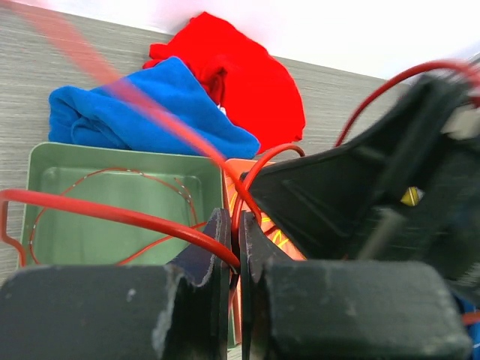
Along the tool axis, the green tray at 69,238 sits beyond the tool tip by 6.5 centimeters.
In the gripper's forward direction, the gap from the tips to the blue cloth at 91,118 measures 16.2 centimeters.
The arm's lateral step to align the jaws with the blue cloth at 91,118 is 14.9 centimeters to the left.
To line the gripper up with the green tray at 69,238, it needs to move 17.0 centimeters to the left.
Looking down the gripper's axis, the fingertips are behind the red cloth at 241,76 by 26.8 centimeters.
